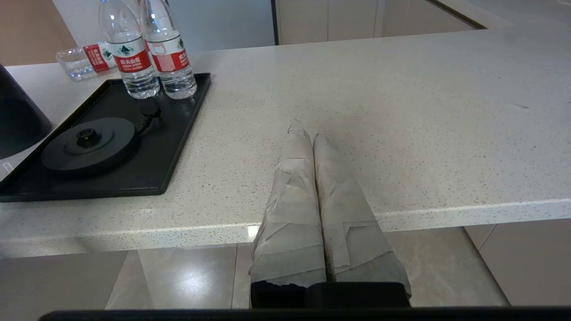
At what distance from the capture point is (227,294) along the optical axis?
117.9cm

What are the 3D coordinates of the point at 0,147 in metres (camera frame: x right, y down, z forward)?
(-0.474, -0.023, 0.469)

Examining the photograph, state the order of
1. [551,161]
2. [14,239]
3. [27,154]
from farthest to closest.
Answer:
[27,154] → [551,161] → [14,239]

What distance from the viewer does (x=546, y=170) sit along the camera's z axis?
383 millimetres

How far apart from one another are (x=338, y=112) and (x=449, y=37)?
18.13 inches

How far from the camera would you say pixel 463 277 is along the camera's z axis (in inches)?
45.91

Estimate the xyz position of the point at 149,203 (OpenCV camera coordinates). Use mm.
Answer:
(-185, 56, 385)

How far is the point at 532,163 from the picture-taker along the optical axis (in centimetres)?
39.5

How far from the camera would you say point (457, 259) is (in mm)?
1224

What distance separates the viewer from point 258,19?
68.65 inches

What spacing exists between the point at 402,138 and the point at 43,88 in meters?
0.778

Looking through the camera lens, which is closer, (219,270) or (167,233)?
(167,233)

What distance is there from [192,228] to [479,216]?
359mm

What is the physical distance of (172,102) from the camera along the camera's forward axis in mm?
572

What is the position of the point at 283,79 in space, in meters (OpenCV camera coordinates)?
(-0.009, -0.180, 0.628)

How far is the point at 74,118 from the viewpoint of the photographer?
0.541 meters

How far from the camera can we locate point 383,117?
497mm

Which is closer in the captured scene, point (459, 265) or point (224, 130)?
point (224, 130)

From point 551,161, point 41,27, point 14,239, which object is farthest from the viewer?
point 41,27

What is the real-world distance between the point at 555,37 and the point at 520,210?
0.607 m

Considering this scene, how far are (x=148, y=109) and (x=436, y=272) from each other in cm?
123.9

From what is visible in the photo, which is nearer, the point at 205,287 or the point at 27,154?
the point at 27,154

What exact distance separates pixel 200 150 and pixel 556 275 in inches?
40.02
